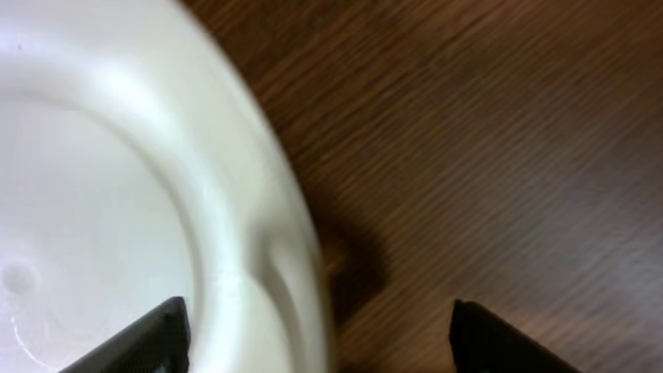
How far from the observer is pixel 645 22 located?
0.353 ft

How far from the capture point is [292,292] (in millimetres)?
123

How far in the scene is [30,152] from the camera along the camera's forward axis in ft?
0.39

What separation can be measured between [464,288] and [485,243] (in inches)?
0.60

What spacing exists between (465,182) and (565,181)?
0.03m

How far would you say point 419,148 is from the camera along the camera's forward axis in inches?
4.54

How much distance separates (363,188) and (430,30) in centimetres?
4.9

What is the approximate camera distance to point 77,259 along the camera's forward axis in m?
0.12

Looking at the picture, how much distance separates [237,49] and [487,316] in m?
0.09

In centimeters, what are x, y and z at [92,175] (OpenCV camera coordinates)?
(-7.3, -0.3, 11.9)

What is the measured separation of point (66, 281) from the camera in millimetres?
125

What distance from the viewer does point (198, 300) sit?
124mm

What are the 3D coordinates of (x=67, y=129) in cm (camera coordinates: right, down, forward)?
(-8.0, -1.7, 11.7)

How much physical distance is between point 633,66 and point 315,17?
9.1 centimetres

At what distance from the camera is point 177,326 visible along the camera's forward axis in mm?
87

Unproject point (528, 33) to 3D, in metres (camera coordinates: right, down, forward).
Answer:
(0.056, -0.043, 0.109)

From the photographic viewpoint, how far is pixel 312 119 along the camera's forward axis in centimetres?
11.5

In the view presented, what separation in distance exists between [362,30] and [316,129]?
3.1 cm
